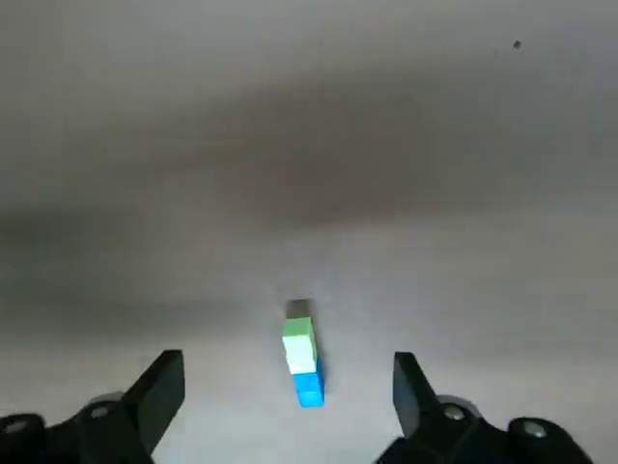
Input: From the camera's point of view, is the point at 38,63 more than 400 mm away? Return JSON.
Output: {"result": false}
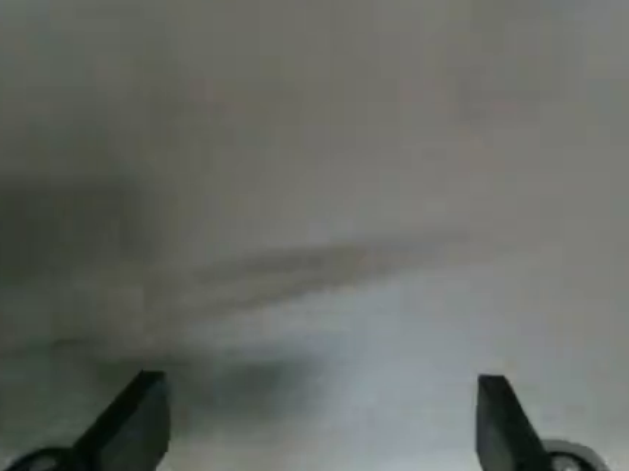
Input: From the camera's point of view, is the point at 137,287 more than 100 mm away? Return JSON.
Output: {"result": true}
